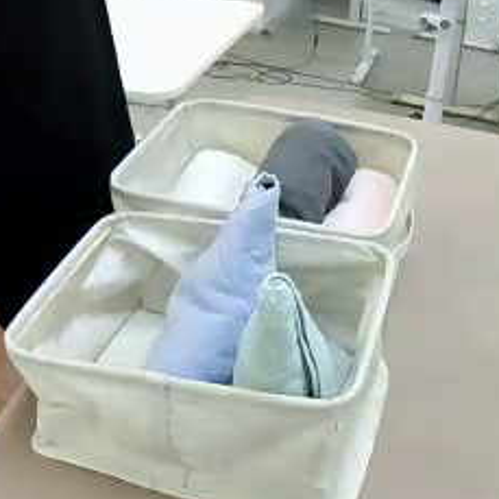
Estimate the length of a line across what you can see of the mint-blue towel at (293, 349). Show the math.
True size ≈ 6.9 cm
Edge pixels: (286, 396), (302, 299)
Size in pixels = √((302 - 286)² + (396 - 299)²) = 98 px
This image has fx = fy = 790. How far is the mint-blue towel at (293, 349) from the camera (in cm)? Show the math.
Depth = focal length · true size / size in pixels = 790 · 6.9 / 98 = 55.6 cm
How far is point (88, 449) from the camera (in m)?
0.63
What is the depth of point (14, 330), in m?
0.61
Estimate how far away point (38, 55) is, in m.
0.71
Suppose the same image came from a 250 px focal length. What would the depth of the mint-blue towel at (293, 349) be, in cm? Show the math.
Depth = focal length · true size / size in pixels = 250 · 6.9 / 98 = 17.6 cm
